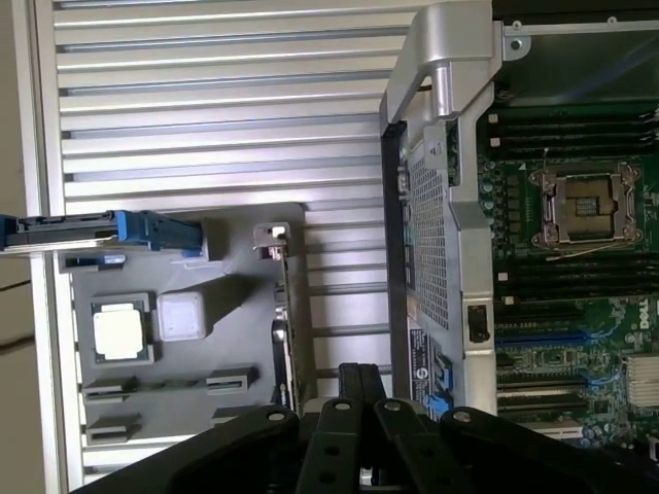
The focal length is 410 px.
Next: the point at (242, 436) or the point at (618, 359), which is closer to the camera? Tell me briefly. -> Should be the point at (242, 436).
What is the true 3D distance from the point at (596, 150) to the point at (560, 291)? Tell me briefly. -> approx 128 mm
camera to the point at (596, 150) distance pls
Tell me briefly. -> Maybe 355 mm.
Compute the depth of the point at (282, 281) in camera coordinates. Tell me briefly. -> 322 mm or so.
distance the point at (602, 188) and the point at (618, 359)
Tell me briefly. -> ~154 mm
